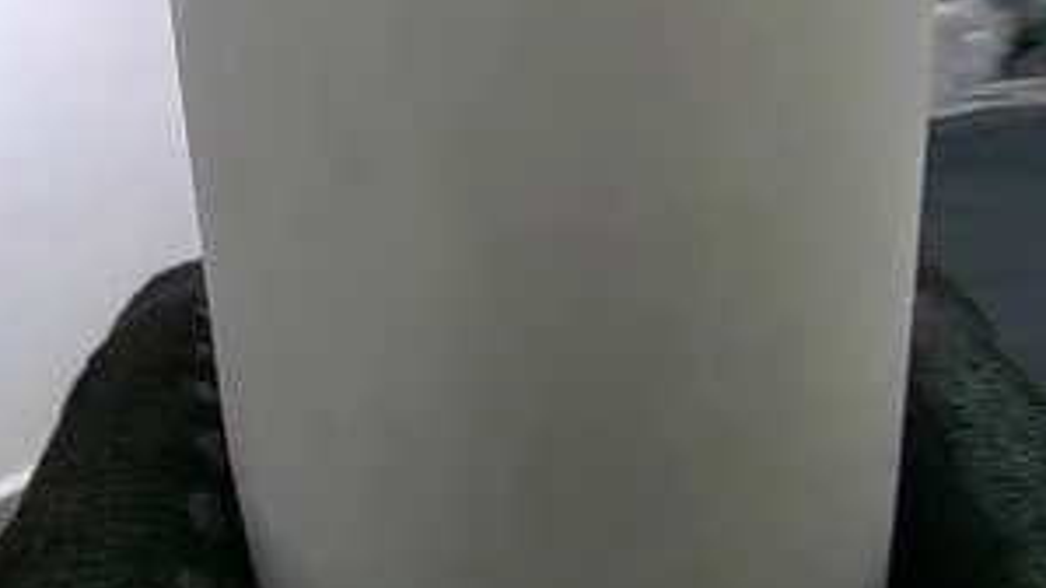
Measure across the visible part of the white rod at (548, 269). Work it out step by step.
Real size: about 3.1 cm
Opposite edges: (211, 269), (911, 269)
Size in the image = 911 - 211 = 700 px
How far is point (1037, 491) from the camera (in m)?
0.065
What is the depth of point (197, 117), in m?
0.063
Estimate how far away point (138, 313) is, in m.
0.085
